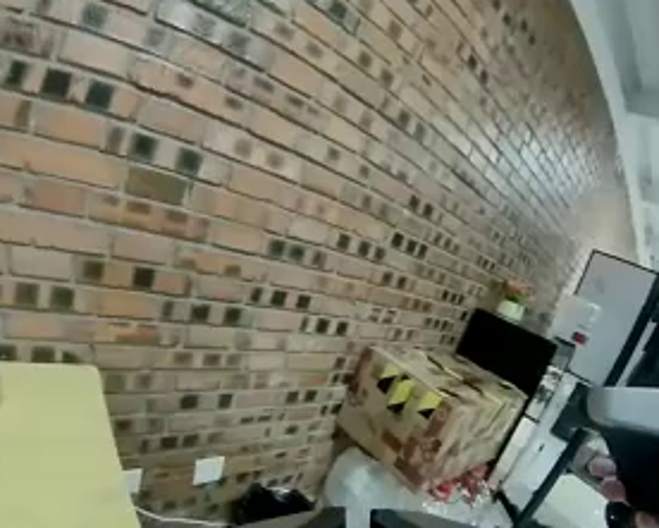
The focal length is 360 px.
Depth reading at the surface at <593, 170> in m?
1.975 metres
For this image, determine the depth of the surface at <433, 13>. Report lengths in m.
0.905 metres
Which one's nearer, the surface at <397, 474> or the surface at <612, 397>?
the surface at <612, 397>
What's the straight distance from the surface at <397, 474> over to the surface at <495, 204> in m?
1.082 metres
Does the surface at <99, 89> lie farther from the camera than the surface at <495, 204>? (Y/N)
N
